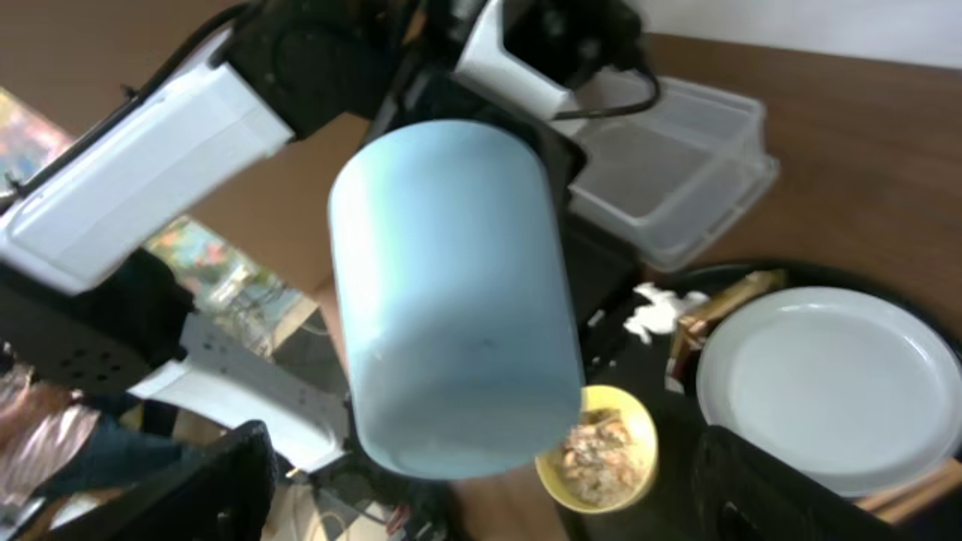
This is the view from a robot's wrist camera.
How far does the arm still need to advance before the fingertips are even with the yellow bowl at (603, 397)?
around 33.0 centimetres
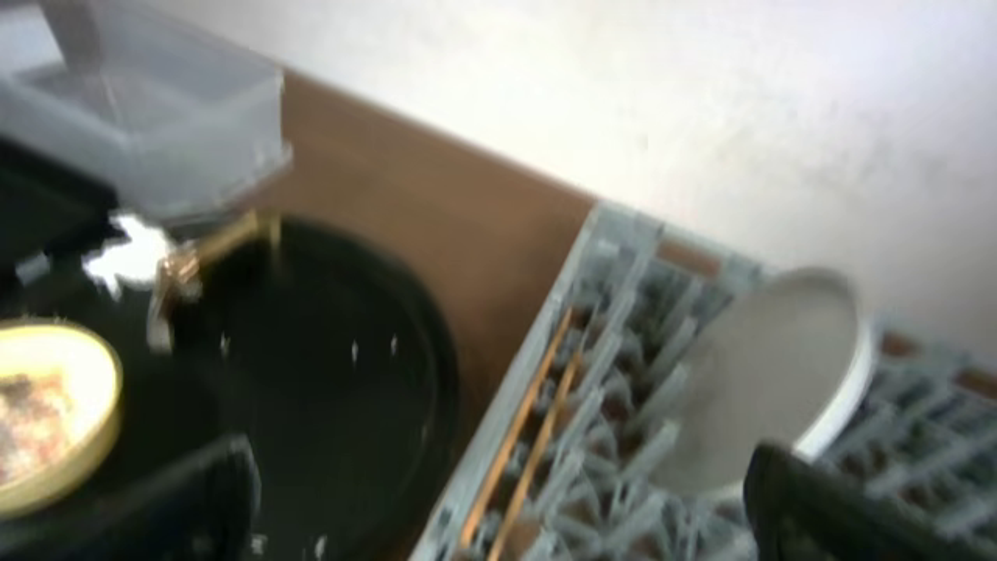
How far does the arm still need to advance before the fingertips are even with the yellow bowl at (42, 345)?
around 22.5 centimetres
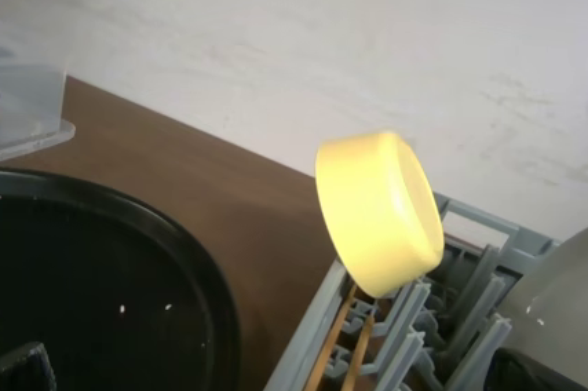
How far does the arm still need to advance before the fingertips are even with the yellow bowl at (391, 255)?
around 13.1 centimetres
